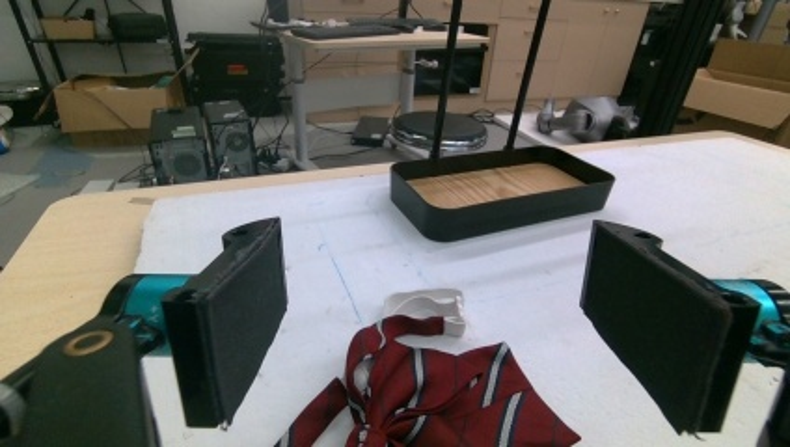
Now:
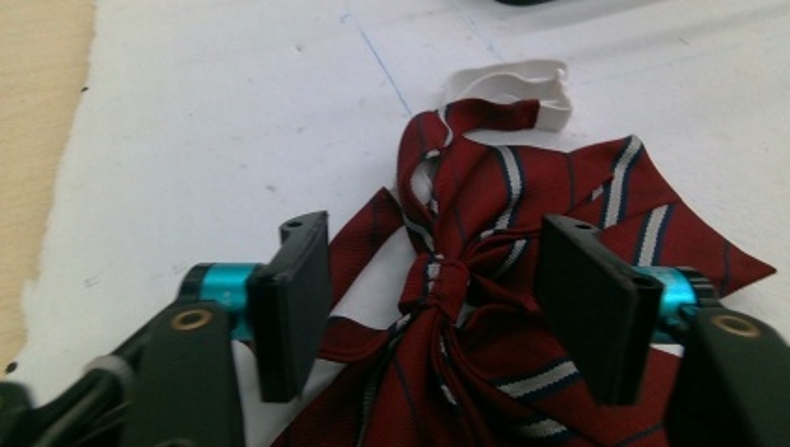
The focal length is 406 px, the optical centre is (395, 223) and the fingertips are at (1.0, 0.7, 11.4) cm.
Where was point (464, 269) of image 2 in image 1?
[383, 435]
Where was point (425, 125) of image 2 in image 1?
[365, 335]
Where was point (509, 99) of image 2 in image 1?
[425, 314]
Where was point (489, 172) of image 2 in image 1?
[405, 367]
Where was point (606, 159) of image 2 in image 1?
[485, 358]
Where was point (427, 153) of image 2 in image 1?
[364, 356]
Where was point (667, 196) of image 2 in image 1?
[523, 385]
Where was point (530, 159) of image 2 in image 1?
[431, 359]
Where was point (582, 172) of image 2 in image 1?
[462, 369]
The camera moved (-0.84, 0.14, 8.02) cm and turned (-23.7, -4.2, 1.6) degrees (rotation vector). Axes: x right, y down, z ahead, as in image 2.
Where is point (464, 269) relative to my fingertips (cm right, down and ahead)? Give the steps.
Match in image 1: (383, 435)
Lens distortion: small
Corrected for the turn = (383, 435) rotated by (23.7, 4.2, -1.6) degrees = (416, 250)
Disparity in x = 416 - 464 = -48 px
Pixels from centre = 416 - 395 = 21 px
Depth = (focal length * move right - pixels from centre * move ahead) / disparity = (406 * (-0.84) - 21 * 8.02) / (-48) = (-341.04 - 168.42) / (-48) = -509.46 / (-48) = 10.6 cm
Right of the camera = (x - centre x) * depth / focal length = (464 - 395) * 10.6 / 406 = 1.8 cm
Down from the camera = (y - centre y) * depth / focal length = (269 - 223) * 10.6 / 406 = 1.2 cm
From the fingertips = (right, down, depth) - fingertips = (1.8, 1.2, 10.6) - (1.0, 0.7, 11.4) = (0.8, 0.5, -0.8) cm
If I closed now, would that point be between the fingertips? yes
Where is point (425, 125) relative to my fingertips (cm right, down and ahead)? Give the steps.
Match in image 1: (365, 335)
Lens distortion: small
Corrected for the turn = (365, 335) rotated by (23.7, 4.2, -1.6) degrees = (396, 164)
Disparity in y = 164 - 125 = 39 px
Pixels from centre = 164 - 223 = -59 px
Depth = (focal length * move down - pixels from centre * move ahead) / disparity = (406 * 0.14 - (-59) * 8.02) / 39 = (56.84 - (-473.18)) / 39 = 530.02 / 39 = 13.6 cm
Right of the camera = (x - centre x) * depth / focal length = (425 - 395) * 13.6 / 406 = 1.0 cm
Down from the camera = (y - centre y) * depth / focal length = (125 - 223) * 13.6 / 406 = -3.3 cm
From the fingertips = (right, down, depth) - fingertips = (1.0, -3.3, 13.6) - (1.0, 0.7, 11.4) = (0.0, -4.0, 2.2) cm
If I closed now, would that point be between the fingertips? no
